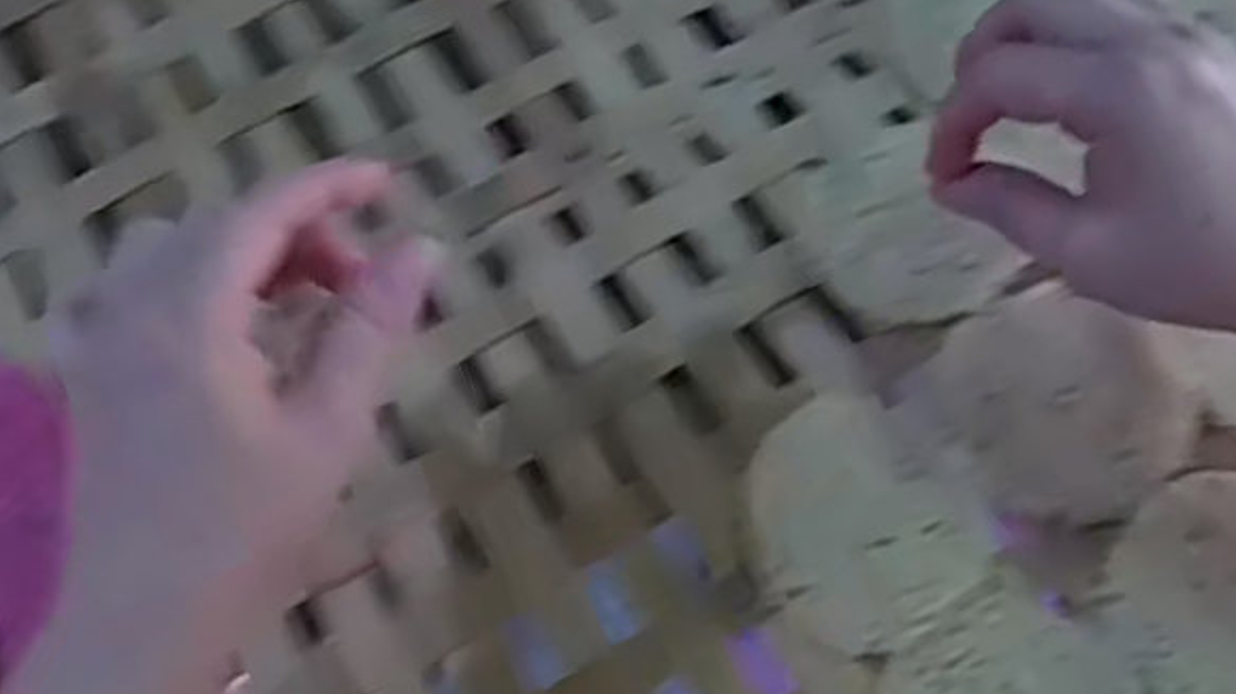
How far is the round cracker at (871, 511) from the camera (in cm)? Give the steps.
Edges: (770, 431), (942, 611)
Physical size ≈ 8.0 cm
Size in the image = √((942 - 770)² + (611 - 431)²) = 249 px
Focal length ≈ 1360 px
Distance from the camera = focal length × physical size / size in the image = 1360 × 8.0 / 249 = 43.7 cm
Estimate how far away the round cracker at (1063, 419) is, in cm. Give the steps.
Edges: (1005, 298), (1132, 513)
Physical size ≈ 8.1 cm
Size in the image = √((1132 - 1005)² + (513 - 298)²) = 250 px
Distance from the camera = focal length × physical size / size in the image = 1360 × 8.1 / 250 = 44.1 cm
